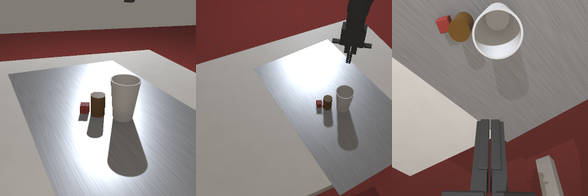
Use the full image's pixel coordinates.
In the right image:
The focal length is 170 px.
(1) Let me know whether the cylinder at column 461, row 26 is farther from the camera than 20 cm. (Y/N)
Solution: Y
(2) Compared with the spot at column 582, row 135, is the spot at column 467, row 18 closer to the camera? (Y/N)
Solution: Y
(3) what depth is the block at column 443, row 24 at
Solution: 30.1 cm
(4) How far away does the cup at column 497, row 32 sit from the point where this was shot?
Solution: 31.7 cm
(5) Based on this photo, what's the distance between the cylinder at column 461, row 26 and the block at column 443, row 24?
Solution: 4.8 cm
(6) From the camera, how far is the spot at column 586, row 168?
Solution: 188.9 cm
